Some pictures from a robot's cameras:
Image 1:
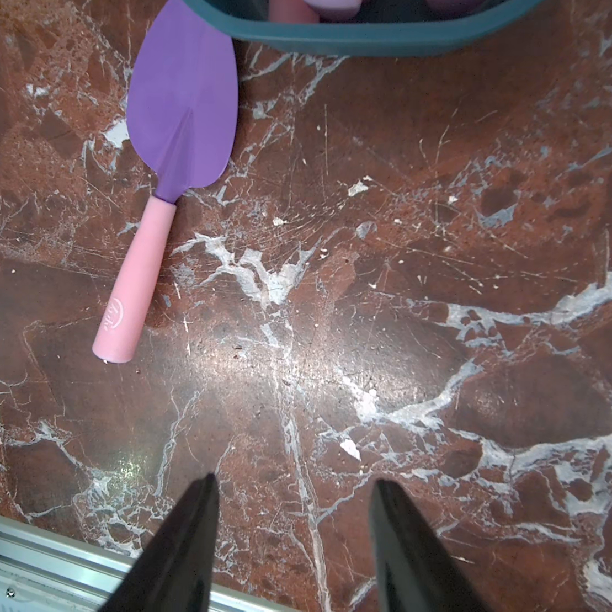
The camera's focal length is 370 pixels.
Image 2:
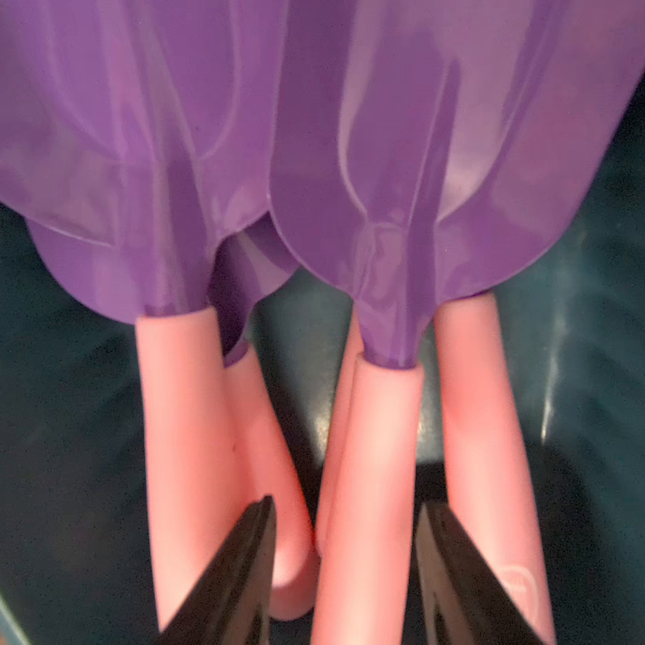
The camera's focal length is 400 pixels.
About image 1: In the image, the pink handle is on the left.
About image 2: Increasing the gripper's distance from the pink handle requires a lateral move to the left.
